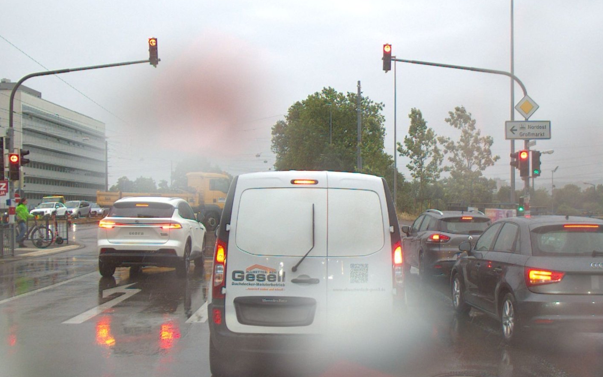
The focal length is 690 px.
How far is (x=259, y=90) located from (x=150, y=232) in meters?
9.00

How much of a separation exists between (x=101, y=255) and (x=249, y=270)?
9.25 metres

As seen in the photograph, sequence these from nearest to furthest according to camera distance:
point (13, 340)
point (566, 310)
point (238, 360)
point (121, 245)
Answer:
1. point (238, 360)
2. point (566, 310)
3. point (121, 245)
4. point (13, 340)

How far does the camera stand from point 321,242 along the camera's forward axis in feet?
18.8

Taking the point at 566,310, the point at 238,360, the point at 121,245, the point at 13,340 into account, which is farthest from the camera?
the point at 13,340

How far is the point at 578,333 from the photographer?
711cm

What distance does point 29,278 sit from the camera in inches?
928

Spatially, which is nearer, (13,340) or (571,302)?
(571,302)

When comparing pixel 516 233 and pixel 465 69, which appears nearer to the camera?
pixel 516 233

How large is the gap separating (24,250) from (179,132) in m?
11.2

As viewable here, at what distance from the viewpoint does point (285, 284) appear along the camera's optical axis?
5.73m

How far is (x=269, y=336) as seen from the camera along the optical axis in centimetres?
567

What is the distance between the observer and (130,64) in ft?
75.9

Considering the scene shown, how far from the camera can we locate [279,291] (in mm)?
5724

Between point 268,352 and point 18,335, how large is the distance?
1955 centimetres

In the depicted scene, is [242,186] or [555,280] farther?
[555,280]

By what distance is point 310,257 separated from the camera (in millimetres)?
5763

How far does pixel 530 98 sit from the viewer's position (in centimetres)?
2305

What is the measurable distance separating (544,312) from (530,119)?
17.0 metres

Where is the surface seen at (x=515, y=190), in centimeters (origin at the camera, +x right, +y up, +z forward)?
(918, -9, 2938)

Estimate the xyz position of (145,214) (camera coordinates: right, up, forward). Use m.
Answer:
(-3.17, -0.50, 14.24)

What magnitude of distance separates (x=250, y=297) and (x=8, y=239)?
1617 cm

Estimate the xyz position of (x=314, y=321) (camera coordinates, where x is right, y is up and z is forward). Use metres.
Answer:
(0.11, -1.04, 5.67)
